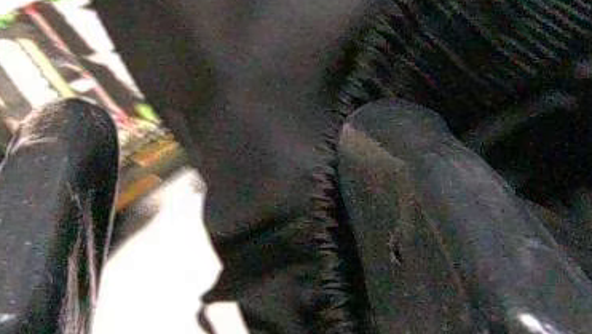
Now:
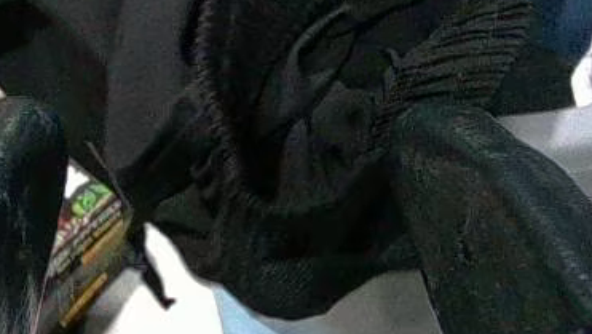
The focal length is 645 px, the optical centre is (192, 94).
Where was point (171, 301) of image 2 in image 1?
hidden
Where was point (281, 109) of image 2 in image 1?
hidden
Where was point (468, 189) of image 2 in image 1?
on the gripper
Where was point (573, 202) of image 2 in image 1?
on the gripper
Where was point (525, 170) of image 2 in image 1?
on the gripper
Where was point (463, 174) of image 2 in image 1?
on the gripper
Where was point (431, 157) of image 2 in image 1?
on the gripper
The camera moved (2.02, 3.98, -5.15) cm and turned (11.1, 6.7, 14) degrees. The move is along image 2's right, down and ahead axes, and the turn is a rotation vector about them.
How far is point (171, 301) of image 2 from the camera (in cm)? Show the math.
Same point in image 1: hidden, so can't triangulate
Depth by eye ~ 78.7 cm
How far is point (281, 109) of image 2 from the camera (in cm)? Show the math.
Same point in image 1: hidden, so can't triangulate
Depth by eye ~ 20.0 cm
